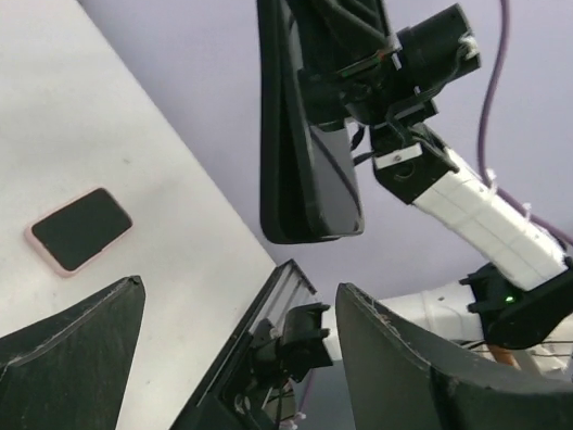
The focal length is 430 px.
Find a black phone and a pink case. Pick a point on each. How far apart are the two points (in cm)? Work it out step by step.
Black phone: at (72, 235), depth ≈ 51.9 cm
Pink case: at (35, 243), depth ≈ 48.0 cm
Difference across the image ≈ 2.8 cm
Depth difference = 51.9 - 48.0 = 3.9 cm
Straight-line distance = √(difference across the image² + depth difference²) = √(2.8² + 3.9²) = 4.8 cm
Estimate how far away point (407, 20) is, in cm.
70.6
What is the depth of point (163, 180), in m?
0.728
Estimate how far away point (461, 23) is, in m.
0.330
